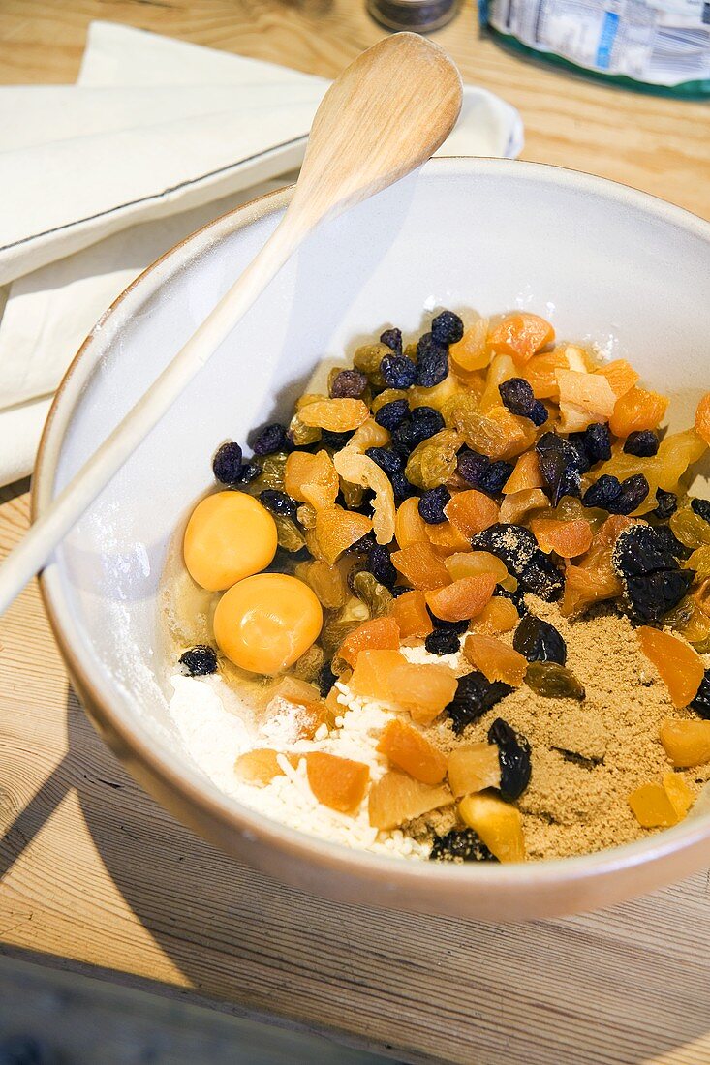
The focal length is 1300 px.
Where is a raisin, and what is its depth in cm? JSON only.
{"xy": [510, 759], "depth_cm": 40.9}
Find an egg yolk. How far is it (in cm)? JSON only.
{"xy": [266, 622], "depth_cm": 46.4}
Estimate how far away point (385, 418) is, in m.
0.495
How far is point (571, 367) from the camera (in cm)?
49.7
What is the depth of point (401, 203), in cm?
48.8
